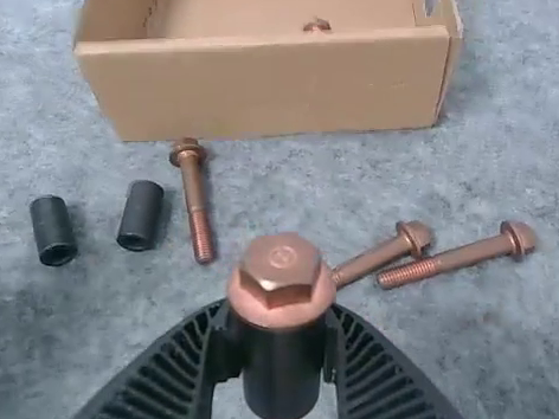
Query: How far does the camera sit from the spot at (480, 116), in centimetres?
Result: Somewhere near 30.8 cm.
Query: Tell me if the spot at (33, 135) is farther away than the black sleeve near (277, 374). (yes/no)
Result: Yes
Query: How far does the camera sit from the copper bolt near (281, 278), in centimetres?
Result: The copper bolt near (281, 278) sits about 10.2 cm away.
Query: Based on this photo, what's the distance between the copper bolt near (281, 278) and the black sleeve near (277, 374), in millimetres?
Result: Best guess: 24 mm.
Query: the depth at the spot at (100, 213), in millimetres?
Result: About 296 mm from the camera.
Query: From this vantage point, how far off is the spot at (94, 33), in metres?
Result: Estimated at 0.306 m.
